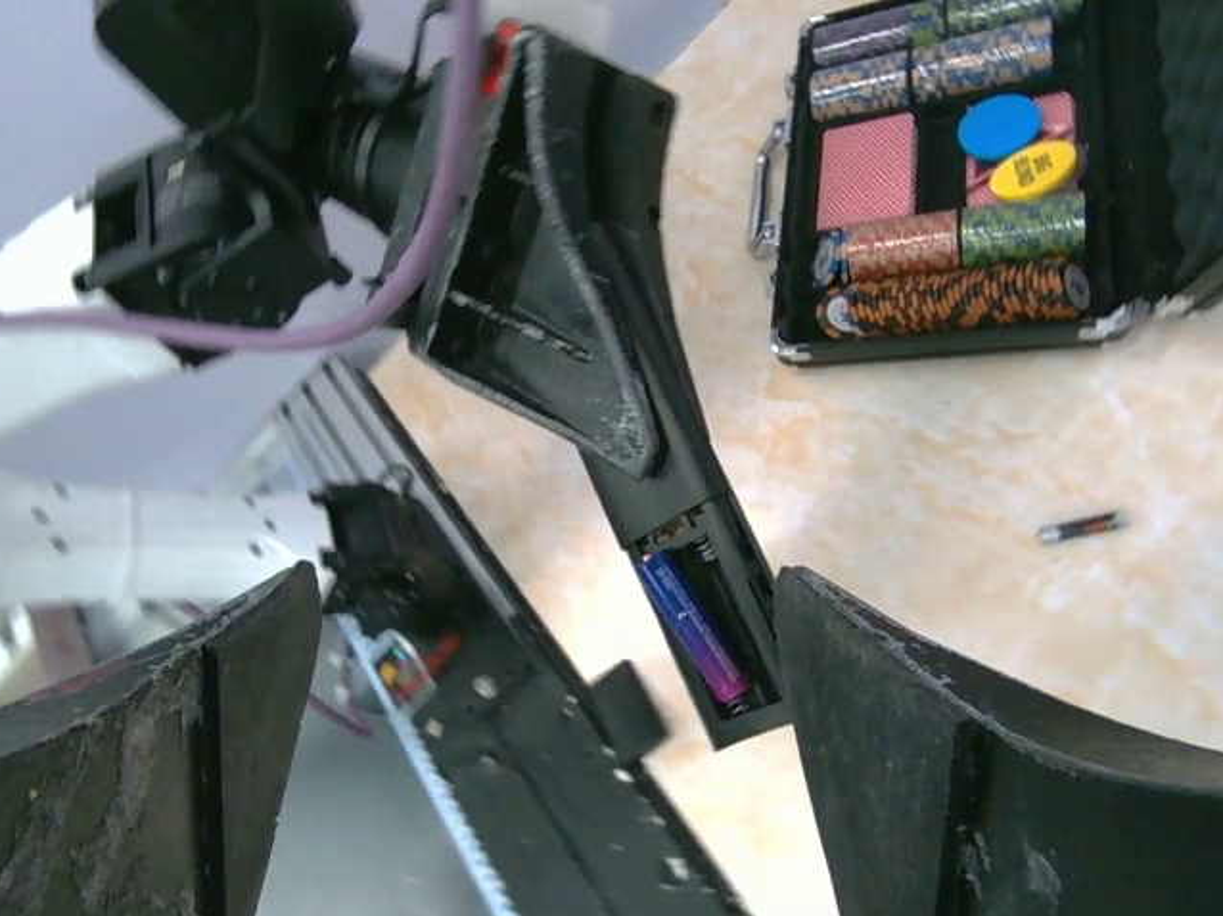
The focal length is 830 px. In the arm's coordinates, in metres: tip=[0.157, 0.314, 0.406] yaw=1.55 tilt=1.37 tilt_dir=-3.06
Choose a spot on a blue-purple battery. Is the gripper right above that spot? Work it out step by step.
Blue-purple battery: at (683, 614)
Going straight down, the gripper lands at: (701, 680)
Offset right in the image: about -0.001 m
Offset up in the image: about 0.016 m
Image right, in the arm's axes = (cos(yaw), sin(yaw)) = (cos(1.55), sin(1.55)) = (0.021, 1.000)
Image up, in the arm's axes = (-sin(yaw), cos(yaw)) = (-1.000, 0.021)
Move = offset right * image right + offset up * image up = -0.001 * (0.021, 1.000) + 0.016 * (-1.000, 0.021) = (-0.016, -0.001) m
New position = tip + move = (0.157, 0.314) + (-0.016, -0.001) = (0.141, 0.313) m
Length of the move = sqrt((-0.016)^2 + (-0.001)^2) = 0.016 m
Lined up (within 0.02 m)? 0.016 < 0.02, so yes
